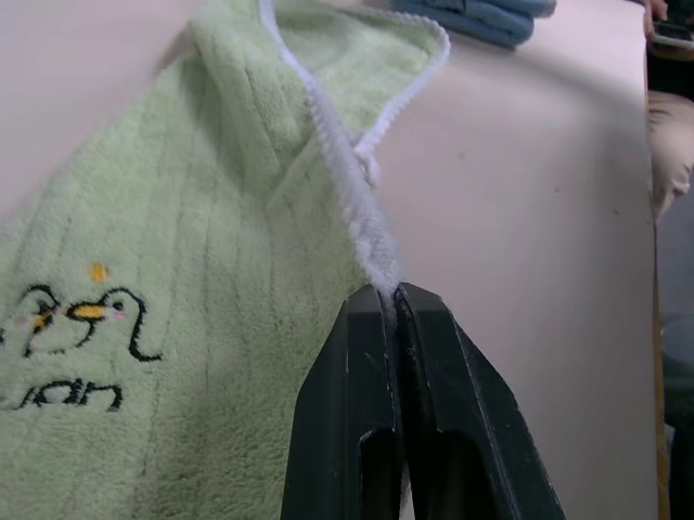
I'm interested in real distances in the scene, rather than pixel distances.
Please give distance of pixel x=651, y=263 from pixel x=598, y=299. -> ~53 mm
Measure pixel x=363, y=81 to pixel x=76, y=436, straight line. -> ~255 mm
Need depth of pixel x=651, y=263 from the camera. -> ~224 mm
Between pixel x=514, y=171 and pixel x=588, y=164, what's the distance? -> ~65 mm
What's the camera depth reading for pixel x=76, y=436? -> ~105 mm
